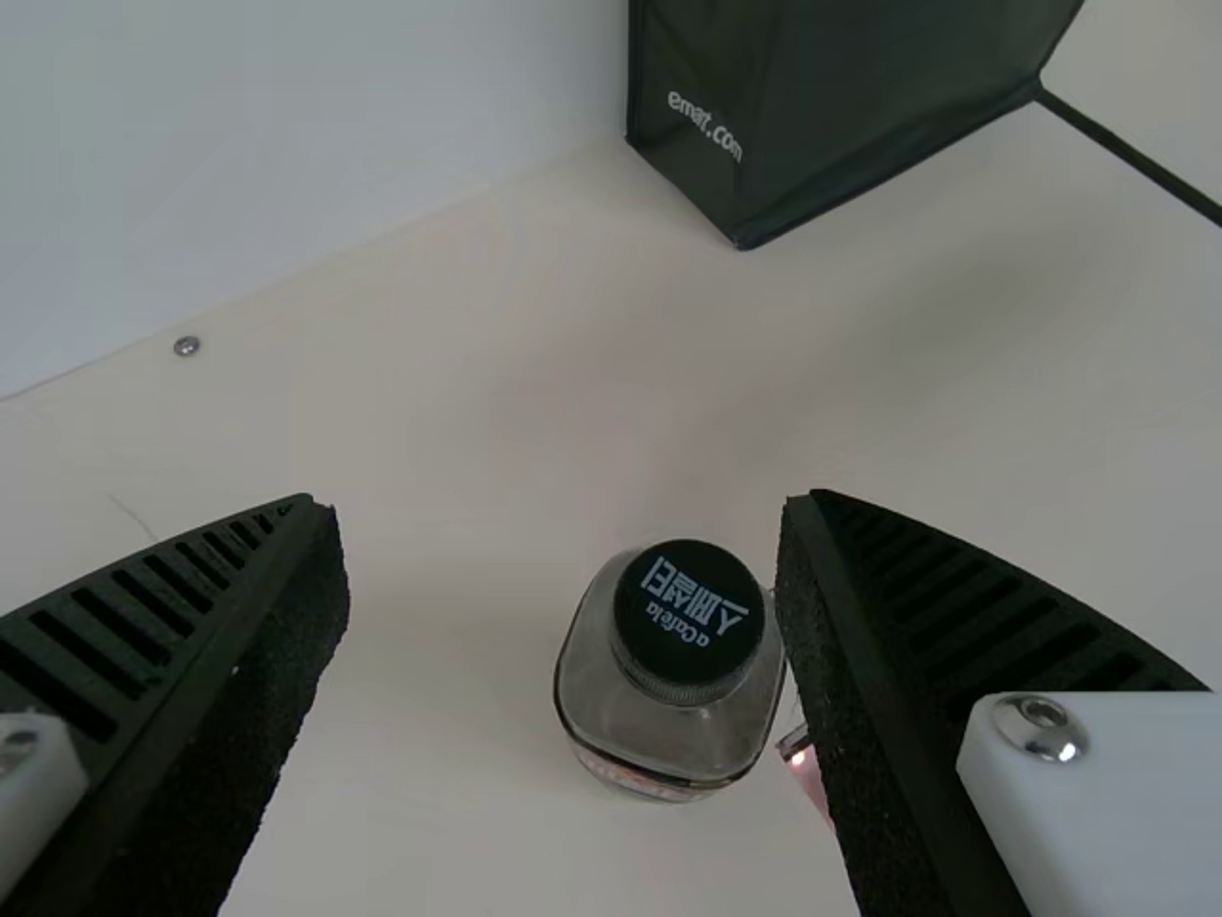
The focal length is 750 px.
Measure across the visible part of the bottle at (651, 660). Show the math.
Physical span ≈ 6.3 cm
Edges: (568, 633), (778, 703)
Span in pixels = √((778 − 568)² + (703 − 633)²) = 221 px
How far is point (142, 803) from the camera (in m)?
0.065
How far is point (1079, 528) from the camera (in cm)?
37.7
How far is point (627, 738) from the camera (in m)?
0.201
